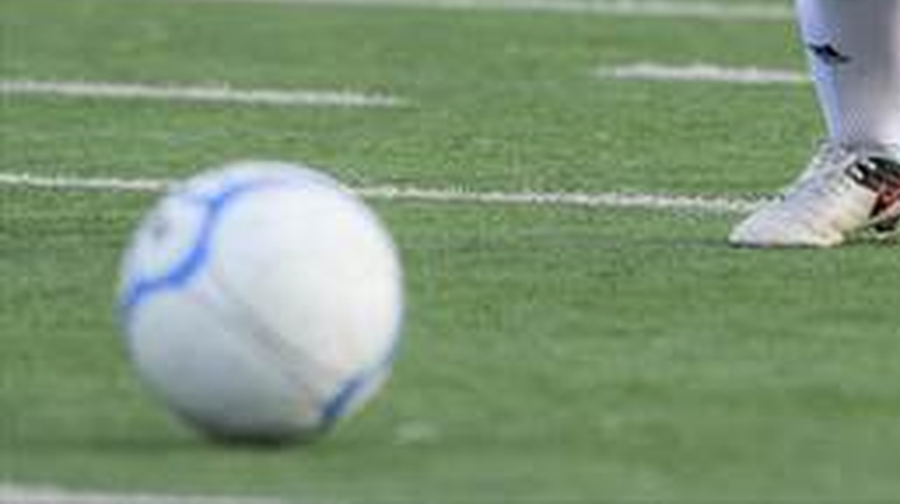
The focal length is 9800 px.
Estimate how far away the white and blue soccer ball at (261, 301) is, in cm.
1042.2
